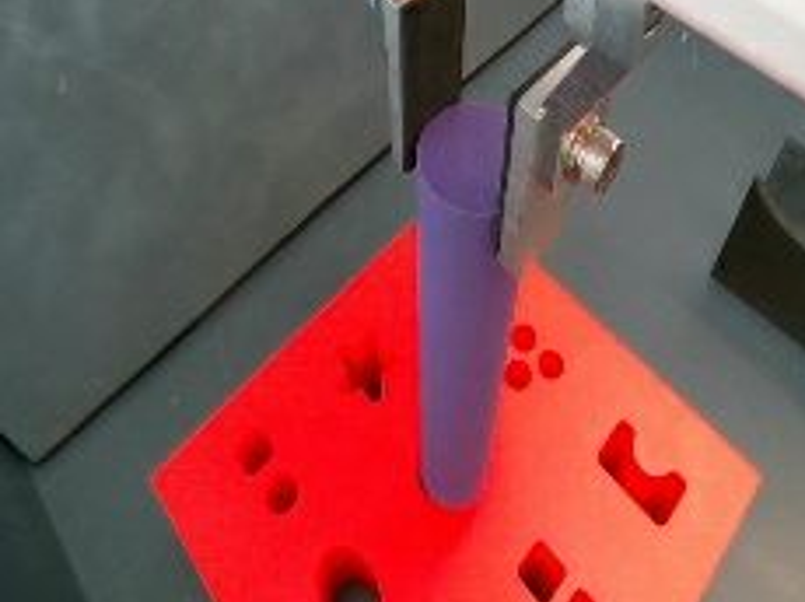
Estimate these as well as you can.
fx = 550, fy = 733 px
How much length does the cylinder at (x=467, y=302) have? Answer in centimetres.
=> 15.6
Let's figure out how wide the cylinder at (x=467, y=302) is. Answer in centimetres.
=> 3.0
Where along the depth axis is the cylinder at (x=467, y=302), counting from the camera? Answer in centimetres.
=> 17.1
